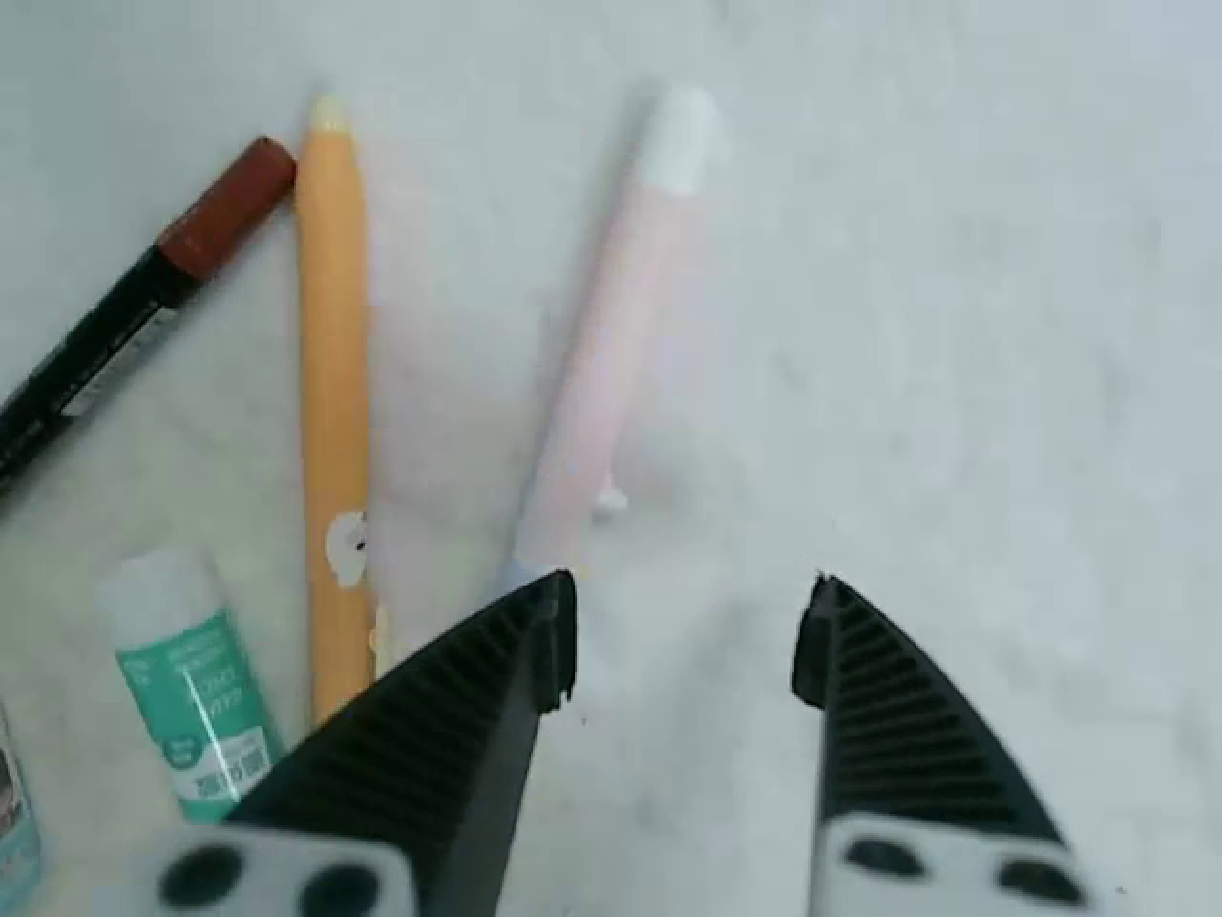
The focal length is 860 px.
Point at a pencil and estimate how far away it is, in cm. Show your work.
Pixel: (329, 201)
Edge pixels: (303, 410), (368, 408)
Span in pixels = sqrt((368 - 303)^2 + (410 - 408)^2) = 65 px
True span: about 1.3 cm
Depth = focal length * true span / span in pixels = 860 * 1.3 / 65 = 17.2 cm
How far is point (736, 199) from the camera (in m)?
0.164
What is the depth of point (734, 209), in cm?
16.4
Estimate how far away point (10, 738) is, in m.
0.199
